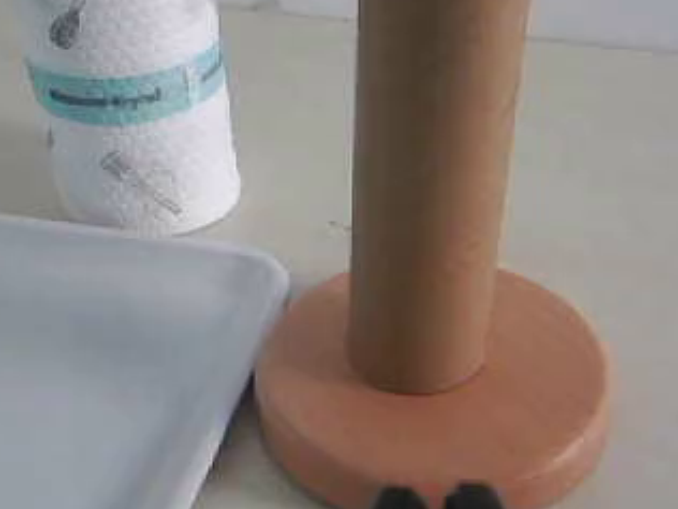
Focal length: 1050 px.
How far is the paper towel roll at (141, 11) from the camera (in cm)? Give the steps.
True size: about 7.6 cm
Edges: (22, 28), (215, 2)
Size in the image = sqrt((215 - 22)^2 + (28 - 2)^2) = 195 px
Distance = focal length * true size / size in the image = 1050 * 7.6 / 195 = 40.9 cm
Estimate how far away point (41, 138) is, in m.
0.542
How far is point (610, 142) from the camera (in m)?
0.562
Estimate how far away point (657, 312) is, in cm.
44.0
